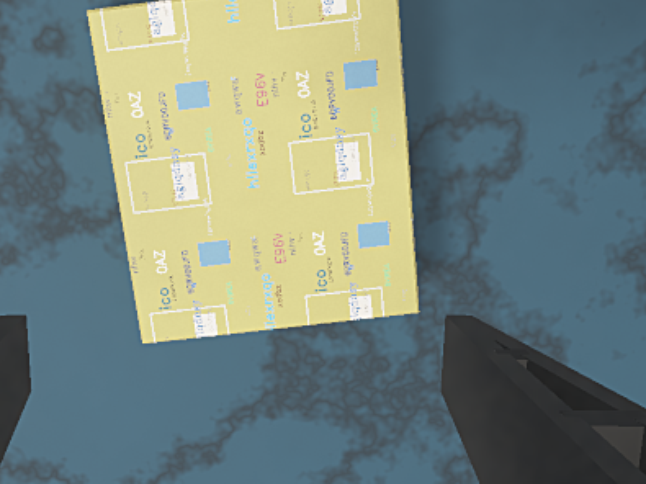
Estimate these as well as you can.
How far is the fingertip position from the box at (260, 156) in centimetres? Use a full sentence. The distance separating the box at (260, 156) from the fingertips is 12 centimeters.
Is pixel (66, 215) positioned less than 30 centimeters from the arm's fingertips? Answer yes or no. Yes.
does the gripper need to shift left to line up with pixel (565, 318)
Answer yes or no. No.
How much more must the gripper move forward for its fingers to be level with pixel (565, 318) in centimetres? Use a full sentence. For the fingertips to be even with pixel (565, 318), the arm must advance 14 centimeters.
